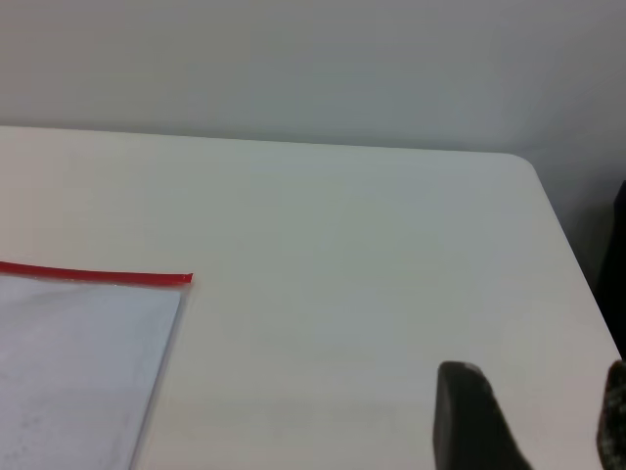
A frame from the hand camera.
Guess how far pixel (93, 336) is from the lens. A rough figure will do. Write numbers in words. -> four hundred seventy-six millimetres
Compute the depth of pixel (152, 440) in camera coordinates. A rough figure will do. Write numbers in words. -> four hundred sixteen millimetres
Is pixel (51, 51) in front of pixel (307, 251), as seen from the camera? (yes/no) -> no
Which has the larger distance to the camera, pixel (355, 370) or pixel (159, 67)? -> pixel (159, 67)
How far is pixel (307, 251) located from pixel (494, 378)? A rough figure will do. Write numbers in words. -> two hundred one millimetres
